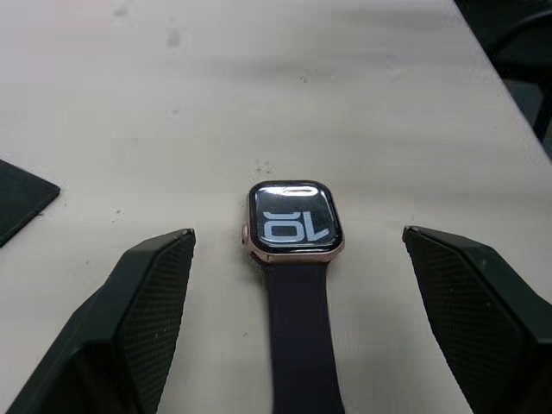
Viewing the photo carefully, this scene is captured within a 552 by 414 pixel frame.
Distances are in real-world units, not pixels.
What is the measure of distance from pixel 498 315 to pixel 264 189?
0.306 feet

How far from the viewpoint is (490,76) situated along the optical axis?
229 millimetres

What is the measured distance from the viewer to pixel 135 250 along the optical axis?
0.258 feet

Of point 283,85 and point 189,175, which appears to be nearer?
point 189,175

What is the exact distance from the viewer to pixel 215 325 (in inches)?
4.56

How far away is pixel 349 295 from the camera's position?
124mm

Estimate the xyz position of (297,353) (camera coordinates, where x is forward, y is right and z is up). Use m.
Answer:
(0.109, 0.008, -0.047)

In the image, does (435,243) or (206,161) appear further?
(206,161)

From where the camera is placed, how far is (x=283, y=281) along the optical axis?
0.403 feet

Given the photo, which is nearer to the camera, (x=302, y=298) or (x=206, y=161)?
(x=302, y=298)

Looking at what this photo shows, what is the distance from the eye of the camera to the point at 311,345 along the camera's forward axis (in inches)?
4.33

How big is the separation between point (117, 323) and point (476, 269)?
0.070 metres

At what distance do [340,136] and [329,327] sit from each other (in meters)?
0.105

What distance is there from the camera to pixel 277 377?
10.5 centimetres

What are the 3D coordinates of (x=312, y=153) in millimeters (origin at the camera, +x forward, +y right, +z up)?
(172, 20, 27)

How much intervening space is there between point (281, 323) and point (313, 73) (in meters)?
0.163

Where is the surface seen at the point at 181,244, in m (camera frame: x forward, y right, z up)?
(0.092, -0.025, -0.010)

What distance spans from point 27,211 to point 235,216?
8.7 centimetres

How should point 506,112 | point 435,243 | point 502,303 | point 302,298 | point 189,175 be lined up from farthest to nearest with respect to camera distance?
point 506,112, point 189,175, point 302,298, point 435,243, point 502,303

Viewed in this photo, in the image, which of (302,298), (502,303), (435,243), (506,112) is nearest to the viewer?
(502,303)

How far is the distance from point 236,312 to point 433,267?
6.7cm

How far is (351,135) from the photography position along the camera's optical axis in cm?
18.2

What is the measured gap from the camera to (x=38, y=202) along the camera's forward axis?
0.474 feet
